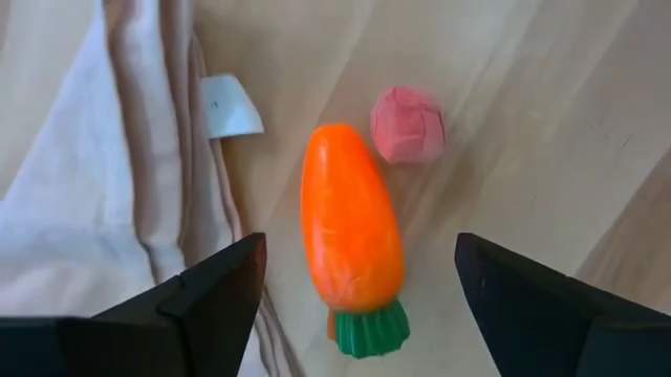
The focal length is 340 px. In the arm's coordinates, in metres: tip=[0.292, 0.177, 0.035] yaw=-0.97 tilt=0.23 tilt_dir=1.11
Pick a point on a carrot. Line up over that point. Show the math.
Carrot: at (348, 220)
Going straight down, the gripper lands at: (370, 239)
Error right in the image: about -0.008 m
Error up in the image: about 0.006 m
Image right, in the arm's axes = (cos(yaw), sin(yaw)) = (cos(-0.97), sin(-0.97)) = (0.565, -0.825)
Image up, in the arm's axes = (-sin(yaw), cos(yaw)) = (0.825, 0.565)
Move = error right * image right + error up * image up = -0.008 * (0.565, -0.825) + 0.006 * (0.825, 0.565) = (0.000, 0.010) m
Target = tip + move = (0.292, 0.177) + (0.000, 0.010) = (0.292, 0.187) m
Length of the move = sqrt(0.000^2 + 0.010^2) = 0.010 m
Already lined up (within 0.02 m)? 0.010 < 0.02, so yes
